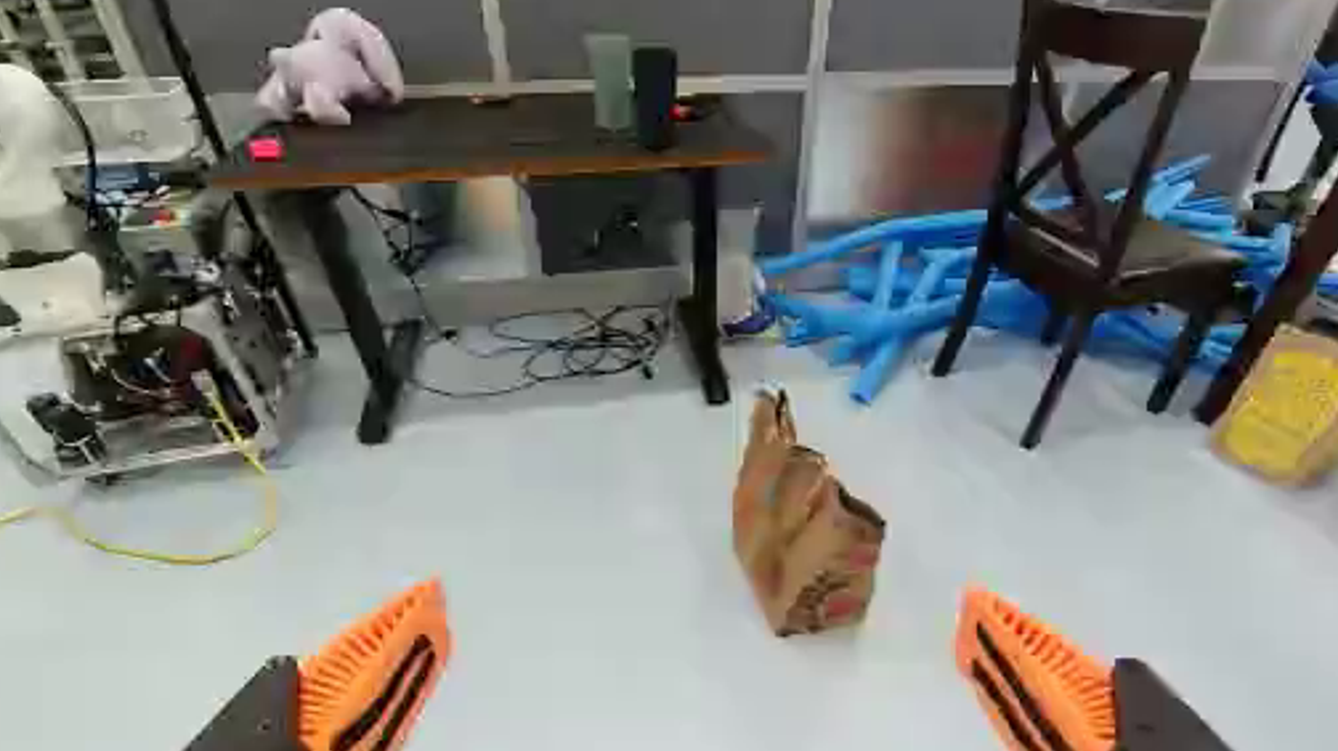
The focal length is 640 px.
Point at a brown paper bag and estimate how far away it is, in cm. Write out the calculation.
Pixel: (805, 542)
Opposite edges: (752, 423), (851, 623)
Size in pixels = sqrt((851 - 752)^2 + (623 - 423)^2) = 223 px
True size ≈ 41.5 cm
Depth = focal length * true size / size in pixels = 640 * 41.5 / 223 = 119.1 cm
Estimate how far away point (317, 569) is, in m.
1.273
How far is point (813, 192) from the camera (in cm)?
205.9
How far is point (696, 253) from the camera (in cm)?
167.5
